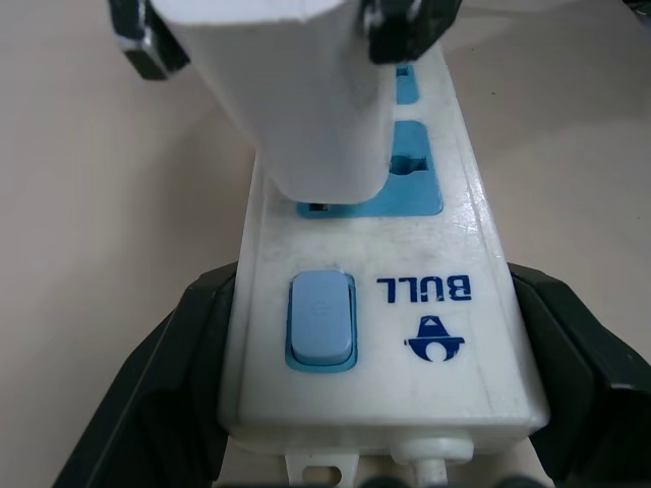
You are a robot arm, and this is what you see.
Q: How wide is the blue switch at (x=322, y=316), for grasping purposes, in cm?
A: 1.2 cm
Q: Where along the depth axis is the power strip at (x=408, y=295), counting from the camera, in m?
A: 0.079 m
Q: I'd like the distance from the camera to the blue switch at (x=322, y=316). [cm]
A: 7.5 cm
